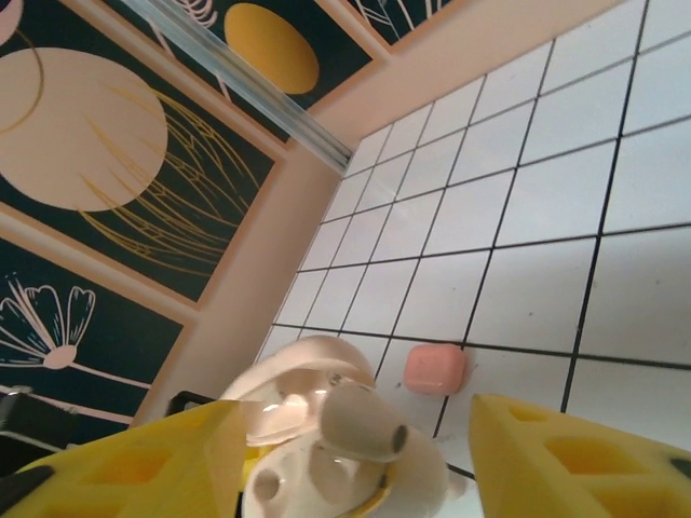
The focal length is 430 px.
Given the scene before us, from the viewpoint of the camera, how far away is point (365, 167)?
75.4 centimetres

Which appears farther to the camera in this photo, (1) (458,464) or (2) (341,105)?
(2) (341,105)

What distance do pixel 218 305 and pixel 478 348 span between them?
1.658ft

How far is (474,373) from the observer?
1.161ft

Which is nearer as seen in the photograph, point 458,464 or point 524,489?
point 524,489

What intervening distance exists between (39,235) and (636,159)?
73.2 centimetres

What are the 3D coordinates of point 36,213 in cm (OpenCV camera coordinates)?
(-44.8, -7.3, 61.2)

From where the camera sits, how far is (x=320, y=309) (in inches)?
24.33

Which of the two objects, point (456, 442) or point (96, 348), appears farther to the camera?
point (96, 348)

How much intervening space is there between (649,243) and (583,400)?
0.121 m

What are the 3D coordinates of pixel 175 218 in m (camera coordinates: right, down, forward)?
(-0.287, -0.076, 0.719)

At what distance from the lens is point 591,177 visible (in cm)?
36.6

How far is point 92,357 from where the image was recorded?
2.082 ft

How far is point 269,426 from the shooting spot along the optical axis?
0.111 m

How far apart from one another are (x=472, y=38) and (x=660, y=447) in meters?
0.602

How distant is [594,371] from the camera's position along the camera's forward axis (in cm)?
28.1

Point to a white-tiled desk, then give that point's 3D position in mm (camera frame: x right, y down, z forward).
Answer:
(541,217), at (178, -42, 385)

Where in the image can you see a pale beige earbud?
(367, 431)

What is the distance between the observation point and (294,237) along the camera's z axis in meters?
0.833
